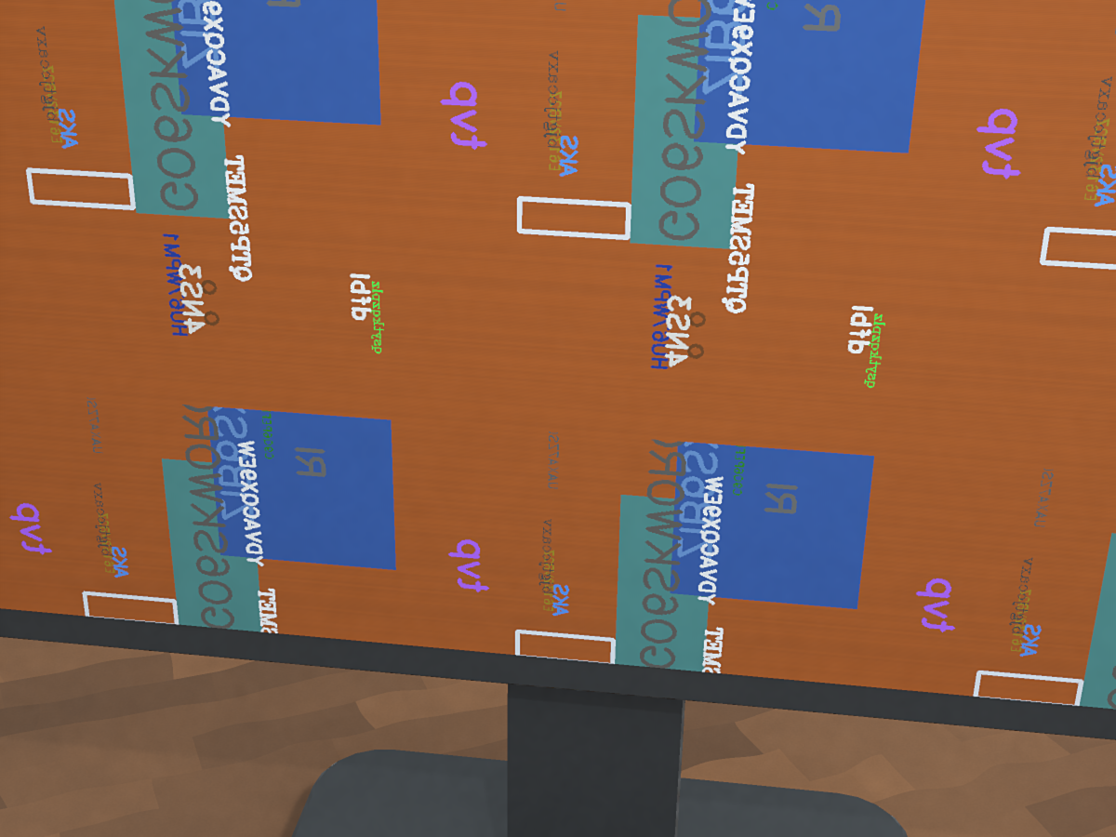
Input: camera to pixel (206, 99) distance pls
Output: From the viewpoint of this photo, pixel (206, 99) is 43.3 centimetres away.
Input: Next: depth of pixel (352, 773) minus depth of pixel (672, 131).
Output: How much farther pixel (352, 773) is than pixel (672, 131) from the camera: 19.7 centimetres.
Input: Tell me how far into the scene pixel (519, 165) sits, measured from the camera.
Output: The camera is separated from pixel (519, 165) by 42.9 centimetres.
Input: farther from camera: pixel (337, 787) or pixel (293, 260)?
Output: Between pixel (293, 260) and pixel (337, 787), the one that lies farther from the camera is pixel (337, 787).
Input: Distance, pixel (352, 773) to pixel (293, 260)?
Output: In the real scene, pixel (352, 773) and pixel (293, 260) are separated by 24.3 centimetres, point to point.
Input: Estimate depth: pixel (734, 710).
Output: The picture puts pixel (734, 710) at a depth of 67.3 centimetres.
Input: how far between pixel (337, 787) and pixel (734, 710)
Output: Taking depth into account, pixel (337, 787) and pixel (734, 710) are 16.8 centimetres apart.
